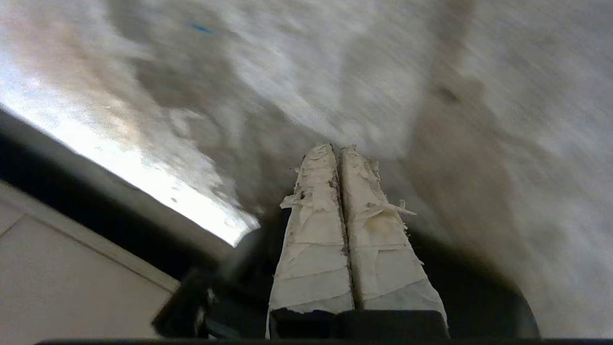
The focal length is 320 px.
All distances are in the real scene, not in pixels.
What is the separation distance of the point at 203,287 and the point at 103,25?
32.4 cm

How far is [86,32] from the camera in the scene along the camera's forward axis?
397 mm

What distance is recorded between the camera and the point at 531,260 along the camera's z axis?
0.371 meters

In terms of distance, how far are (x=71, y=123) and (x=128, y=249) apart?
392 millimetres

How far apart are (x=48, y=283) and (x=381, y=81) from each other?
35.01 inches

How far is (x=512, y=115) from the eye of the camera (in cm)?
24.5

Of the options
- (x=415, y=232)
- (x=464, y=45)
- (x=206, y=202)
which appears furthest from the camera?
(x=206, y=202)

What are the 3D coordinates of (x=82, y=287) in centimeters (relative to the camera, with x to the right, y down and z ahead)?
(-54.6, 28.0, 77.8)

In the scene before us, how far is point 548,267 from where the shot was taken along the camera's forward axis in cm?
36.6

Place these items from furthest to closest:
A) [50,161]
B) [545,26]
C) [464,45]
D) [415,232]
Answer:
[50,161] → [415,232] → [464,45] → [545,26]

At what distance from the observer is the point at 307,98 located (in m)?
0.326

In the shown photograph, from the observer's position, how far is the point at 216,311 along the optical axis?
0.329 meters

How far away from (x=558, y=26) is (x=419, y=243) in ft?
1.035

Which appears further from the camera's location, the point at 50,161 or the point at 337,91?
the point at 50,161

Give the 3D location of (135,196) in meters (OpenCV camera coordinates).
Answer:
(-0.464, 0.065, 0.873)

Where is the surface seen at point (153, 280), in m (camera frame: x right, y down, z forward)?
(-0.407, 0.286, 0.851)

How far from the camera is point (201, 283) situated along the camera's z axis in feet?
1.225

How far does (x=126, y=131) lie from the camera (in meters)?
0.574

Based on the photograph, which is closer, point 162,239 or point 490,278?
point 490,278

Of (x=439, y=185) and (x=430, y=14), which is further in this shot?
(x=439, y=185)

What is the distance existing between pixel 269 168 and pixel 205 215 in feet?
1.149

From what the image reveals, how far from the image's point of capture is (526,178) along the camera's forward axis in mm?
285

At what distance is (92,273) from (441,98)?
0.894 metres
